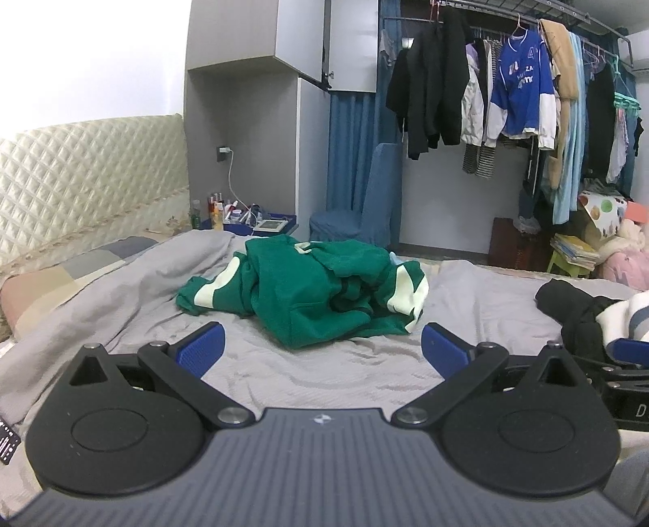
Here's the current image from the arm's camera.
Q1. distance camera the full clothes rack at (527,101)
A: 62cm
B: 110cm
A1. B: 110cm

Q2. The grey bed sheet at (325,377) to the blue-covered chair at (365,207), how far?
A: 185cm
B: 131cm
C: 369cm
D: 261cm
A2. B: 131cm

Q3. Note to self: check how much farther the blue-covered chair at (365,207) is from the camera than the grey bed sheet at (325,377).
A: 183cm
B: 119cm
A3. B: 119cm

Q4. camera to pixel (534,128) distance pls
A: 189cm
B: 63cm
C: 36cm
D: 109cm
A4. D: 109cm

Q5. How much distance separates the camera from the quilted headboard at (81,174)?
A: 34cm
B: 152cm
C: 322cm
D: 71cm
A5. D: 71cm

Q6. Q: distance between the quilted headboard at (81,174) and the full clothes rack at (527,101)?
A: 189cm
B: 118cm
A6. A: 189cm

Q7. From this vantage point, how far off is pixel (557,200)?
A: 600cm
B: 277cm
C: 128cm
D: 59cm
A7. C: 128cm

